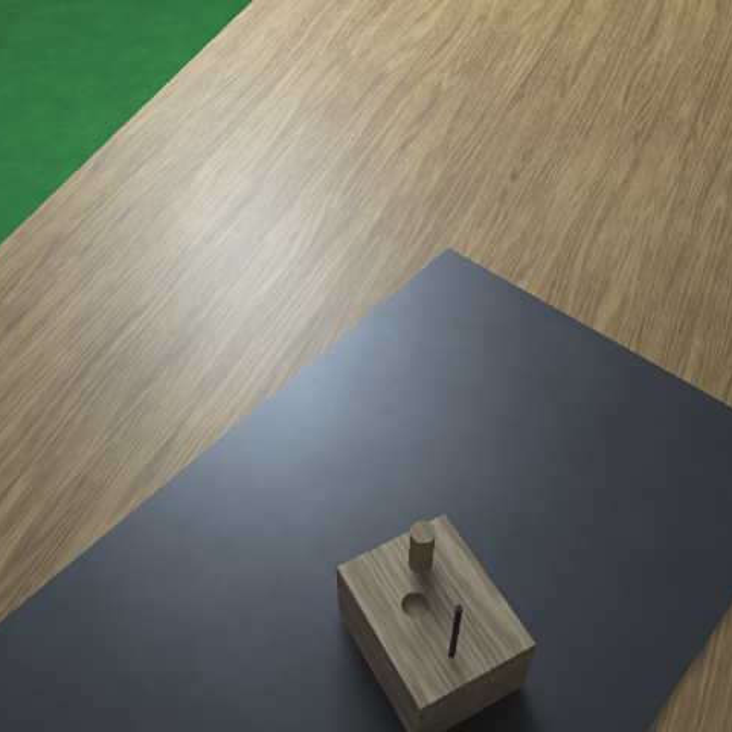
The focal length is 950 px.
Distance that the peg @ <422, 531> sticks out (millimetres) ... 40
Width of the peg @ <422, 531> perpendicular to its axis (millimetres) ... 16
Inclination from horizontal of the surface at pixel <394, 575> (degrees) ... 0
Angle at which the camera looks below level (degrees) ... 50
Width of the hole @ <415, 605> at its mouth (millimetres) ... 18
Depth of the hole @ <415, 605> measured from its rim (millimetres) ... 5
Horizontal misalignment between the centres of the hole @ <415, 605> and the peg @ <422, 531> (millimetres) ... 31
